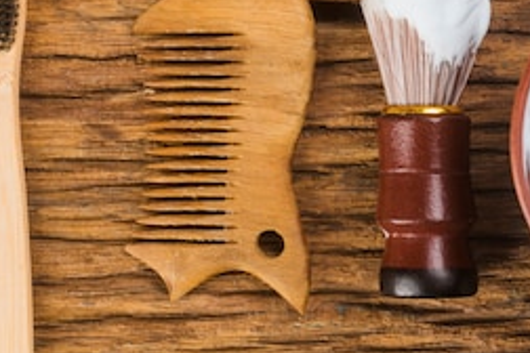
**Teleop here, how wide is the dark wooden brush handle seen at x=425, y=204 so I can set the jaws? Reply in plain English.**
Around 1.2 in, I'd say.

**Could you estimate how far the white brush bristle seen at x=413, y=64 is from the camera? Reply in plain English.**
It's 26.2 in away.

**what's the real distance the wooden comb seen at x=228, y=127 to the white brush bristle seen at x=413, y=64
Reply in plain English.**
roughly 2.8 in

